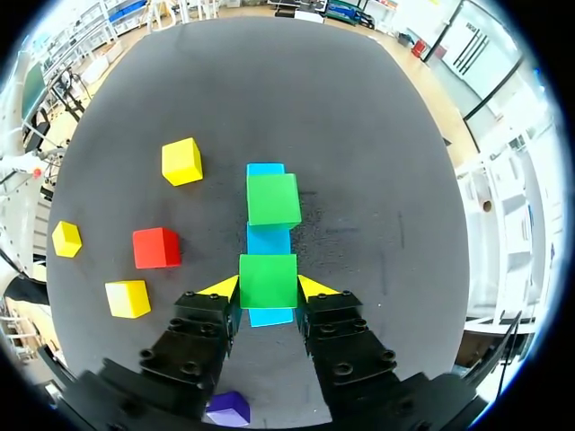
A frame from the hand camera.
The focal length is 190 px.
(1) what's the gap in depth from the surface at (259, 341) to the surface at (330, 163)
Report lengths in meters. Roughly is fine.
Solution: approx. 0.05 meters
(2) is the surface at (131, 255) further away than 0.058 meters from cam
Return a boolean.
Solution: true
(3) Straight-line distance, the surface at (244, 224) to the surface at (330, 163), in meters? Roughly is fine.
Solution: approx. 0.10 meters
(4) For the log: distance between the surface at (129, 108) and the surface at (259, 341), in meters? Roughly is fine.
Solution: approx. 0.33 meters
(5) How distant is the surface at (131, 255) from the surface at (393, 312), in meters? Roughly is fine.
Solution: approx. 0.27 meters
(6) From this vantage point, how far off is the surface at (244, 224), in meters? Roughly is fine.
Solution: approx. 0.16 meters
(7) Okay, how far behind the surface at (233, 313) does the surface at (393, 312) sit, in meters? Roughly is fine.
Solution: approx. 0.07 meters
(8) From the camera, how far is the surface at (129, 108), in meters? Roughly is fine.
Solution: approx. 0.19 meters
